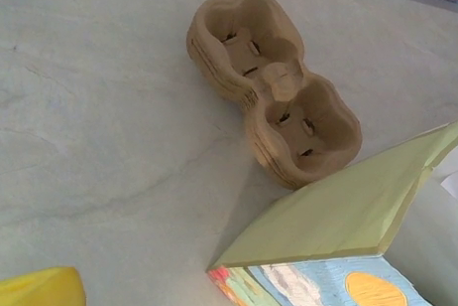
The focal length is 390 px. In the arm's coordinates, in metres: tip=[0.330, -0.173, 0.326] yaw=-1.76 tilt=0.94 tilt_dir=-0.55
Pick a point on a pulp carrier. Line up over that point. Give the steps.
Pulp carrier: pixel (277, 100)
Where the gripper would land: (130, 301)
Error right in the picture ≈ 0.107 m
Error up in the picture ≈ 0.185 m
Picture right, in the arm's axes = (cos(yaw), sin(yaw)) = (cos(-1.76), sin(-1.76)) = (-0.188, -0.982)
Picture up, in the arm's axes = (-sin(yaw), cos(yaw)) = (0.982, -0.188)
Move = error right × picture right + error up × picture up = 0.107 × (-0.188, -0.982) + 0.185 × (0.982, -0.188) = (0.162, -0.140) m
Goal = tip + move = (0.330, -0.173) + (0.162, -0.140) = (0.492, -0.313) m
Distance to move = √(0.162² + (-0.140)²) = 0.214 m
Already lined up (within 0.02 m)? 0.214 ≥ 0.02, so no
